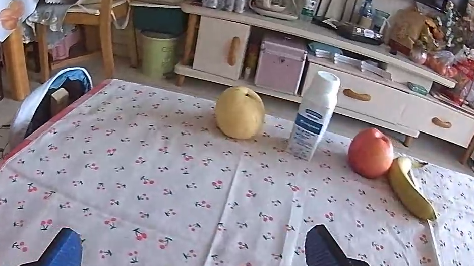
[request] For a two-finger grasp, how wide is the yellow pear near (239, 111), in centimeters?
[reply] about 7.7 cm
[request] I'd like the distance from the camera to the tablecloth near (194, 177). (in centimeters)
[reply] about 41.0 cm
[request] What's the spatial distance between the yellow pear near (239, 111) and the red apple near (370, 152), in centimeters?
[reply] about 21.6 cm
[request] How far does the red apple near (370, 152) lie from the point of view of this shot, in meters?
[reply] about 0.426 m
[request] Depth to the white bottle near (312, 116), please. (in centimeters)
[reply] about 42.8 cm
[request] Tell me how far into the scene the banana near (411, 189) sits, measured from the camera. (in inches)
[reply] about 15.2 in
